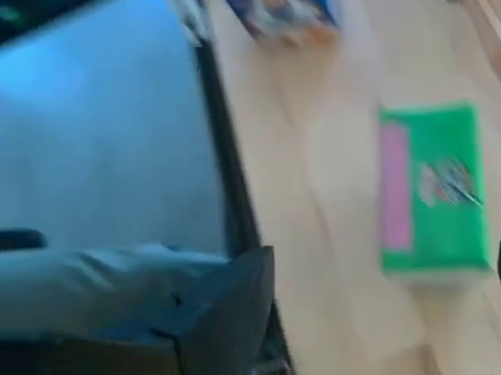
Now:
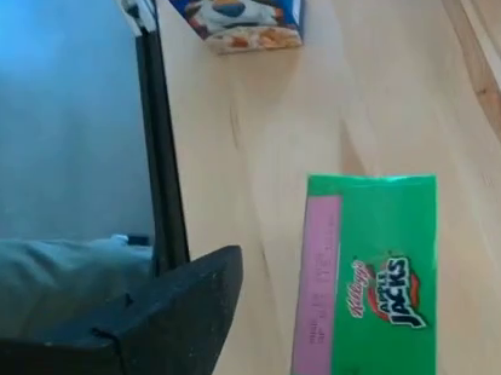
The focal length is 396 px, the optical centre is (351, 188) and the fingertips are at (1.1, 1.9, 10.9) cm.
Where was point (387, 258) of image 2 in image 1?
[446, 162]
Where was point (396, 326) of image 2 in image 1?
[459, 207]
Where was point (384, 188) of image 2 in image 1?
[438, 114]
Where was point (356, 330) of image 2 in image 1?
[429, 214]
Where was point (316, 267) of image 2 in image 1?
[395, 175]
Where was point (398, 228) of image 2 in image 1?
[452, 141]
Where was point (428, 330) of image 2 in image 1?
[481, 208]
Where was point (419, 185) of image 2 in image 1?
[463, 111]
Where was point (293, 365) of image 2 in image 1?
[384, 244]
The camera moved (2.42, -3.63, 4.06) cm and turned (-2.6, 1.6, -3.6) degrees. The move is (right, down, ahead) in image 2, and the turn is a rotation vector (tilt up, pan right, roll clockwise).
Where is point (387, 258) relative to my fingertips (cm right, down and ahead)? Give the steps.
In image 1: (446, 162)
Lens distortion: small
With the camera's turn undone = (446, 162) rotated by (2.6, -1.6, 3.6) degrees = (437, 150)
Parallax in y = 150 - 258 = -108 px
Pixels from centre = 150 - 188 = -38 px
Depth = (focal length × move down - pixels from centre × move ahead) / parallax = (396 × (-3.63) - (-38) × 4.06) / (-108) = (-1437.48 - (-154.28)) / (-108) = -1283.2 / (-108) = 11.9 cm
Right of the camera = (x - centre x) × depth / focal length = (387 - 351) × 11.9 / 396 = 1.1 cm
Down from the camera = (y - centre y) × depth / focal length = (258 - 188) × 11.9 / 396 = 2.1 cm
Offset = (right, down, depth) - fingertips = (1.1, 2.1, 11.9) - (1.1, 1.9, 10.9) = (0.0, 0.2, 1.0) cm
If I closed now, would that point be between the fingertips? maybe
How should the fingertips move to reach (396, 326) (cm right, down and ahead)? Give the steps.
In image 1: (459, 207)
Lens distortion: small
With the camera's turn undone = (459, 207) rotated by (2.6, -1.6, 3.6) degrees = (446, 195)
Parallax in y = 195 - 326 = -131 px
Pixels from centre = 195 - 188 = 7 px
Depth = (focal length × move down - pixels from centre × move ahead) / parallax = (396 × (-3.63) - 7 × 4.06) / (-131) = (-1437.48 - 28.42) / (-131) = -1465.9 / (-131) = 11.2 cm
Right of the camera = (x - centre x) × depth / focal length = (396 - 351) × 11.2 / 396 = 1.3 cm
Down from the camera = (y - centre y) × depth / focal length = (326 - 188) × 11.2 / 396 = 3.9 cm
Offset = (right, down, depth) - fingertips = (1.3, 3.9, 11.2) - (1.1, 1.9, 10.9) = (0.2, 2.0, 0.3) cm
If I closed now, would that point be between the fingertips? no
